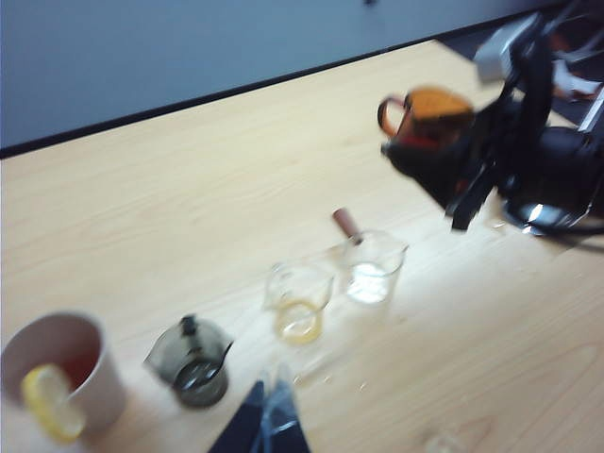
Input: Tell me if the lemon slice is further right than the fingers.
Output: no
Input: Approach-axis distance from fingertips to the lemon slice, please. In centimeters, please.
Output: roughly 11.9 centimetres
